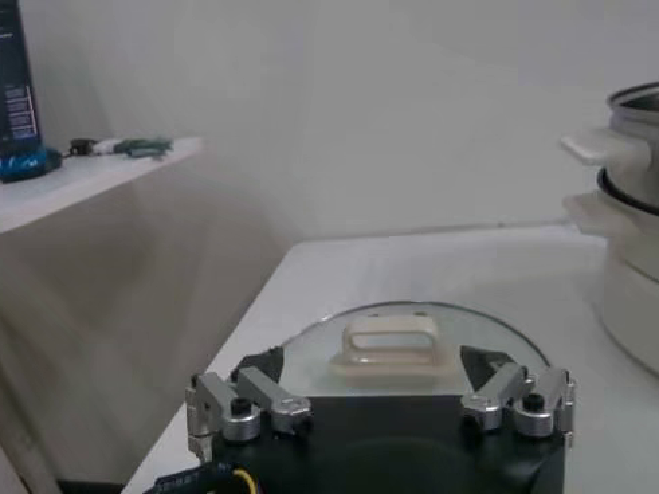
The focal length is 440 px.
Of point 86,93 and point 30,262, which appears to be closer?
point 86,93

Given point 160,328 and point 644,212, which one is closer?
point 644,212

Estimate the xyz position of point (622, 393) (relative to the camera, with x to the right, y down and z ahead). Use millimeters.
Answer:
(243, 122, 353)

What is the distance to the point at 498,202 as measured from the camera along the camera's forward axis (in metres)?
0.705

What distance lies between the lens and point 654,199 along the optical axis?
1.047 feet

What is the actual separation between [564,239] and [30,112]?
82.3cm

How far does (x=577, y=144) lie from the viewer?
0.359 metres

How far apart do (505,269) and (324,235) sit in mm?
326

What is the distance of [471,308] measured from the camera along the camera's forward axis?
514 millimetres

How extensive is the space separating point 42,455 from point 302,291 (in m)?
1.106

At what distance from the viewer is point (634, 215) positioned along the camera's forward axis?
0.335 meters

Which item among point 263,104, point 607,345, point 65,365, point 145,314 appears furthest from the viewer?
point 65,365

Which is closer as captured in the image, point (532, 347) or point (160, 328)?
point (532, 347)

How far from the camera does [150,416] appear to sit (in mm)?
1086

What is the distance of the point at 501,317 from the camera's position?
48.7 cm

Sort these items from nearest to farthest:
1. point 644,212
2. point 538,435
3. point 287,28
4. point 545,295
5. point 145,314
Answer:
1. point 538,435
2. point 644,212
3. point 545,295
4. point 287,28
5. point 145,314

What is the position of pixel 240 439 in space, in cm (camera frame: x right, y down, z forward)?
(-3.1, 6.7, 15.3)

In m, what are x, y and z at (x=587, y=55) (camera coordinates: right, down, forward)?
(0.356, -0.264, 0.597)

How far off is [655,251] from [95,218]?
89.7 cm

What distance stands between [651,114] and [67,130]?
0.875 m

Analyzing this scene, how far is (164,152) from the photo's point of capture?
0.558m

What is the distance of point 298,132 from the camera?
0.730m

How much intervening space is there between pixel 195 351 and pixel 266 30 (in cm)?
65.3
